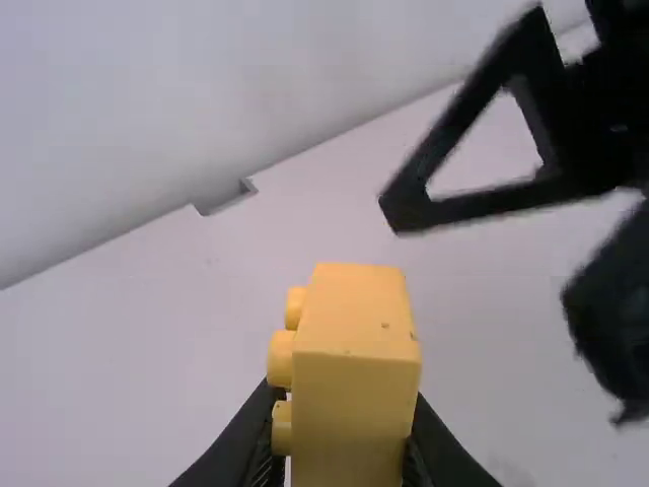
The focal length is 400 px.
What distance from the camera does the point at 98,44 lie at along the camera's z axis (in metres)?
0.312

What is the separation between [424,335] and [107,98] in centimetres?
33.3

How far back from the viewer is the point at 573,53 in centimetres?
63.1

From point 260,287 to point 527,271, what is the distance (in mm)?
237

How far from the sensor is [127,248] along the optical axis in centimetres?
38.5

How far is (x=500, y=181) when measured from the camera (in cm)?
43.2

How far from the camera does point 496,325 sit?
0.315 m

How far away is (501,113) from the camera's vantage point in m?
0.522

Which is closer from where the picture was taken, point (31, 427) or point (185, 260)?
point (31, 427)

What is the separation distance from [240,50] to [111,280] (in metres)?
0.250

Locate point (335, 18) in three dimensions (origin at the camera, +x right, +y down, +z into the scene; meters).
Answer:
(0.002, -0.245, 0.422)

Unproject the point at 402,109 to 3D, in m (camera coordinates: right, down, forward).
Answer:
(0.093, -0.188, 0.536)

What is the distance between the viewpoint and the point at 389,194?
0.415 ft

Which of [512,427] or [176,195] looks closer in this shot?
[512,427]

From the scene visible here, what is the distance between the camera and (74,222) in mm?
384

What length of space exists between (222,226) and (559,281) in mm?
318

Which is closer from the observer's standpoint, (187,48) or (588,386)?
(588,386)

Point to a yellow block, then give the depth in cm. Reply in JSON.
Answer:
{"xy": [355, 376], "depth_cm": 5.7}
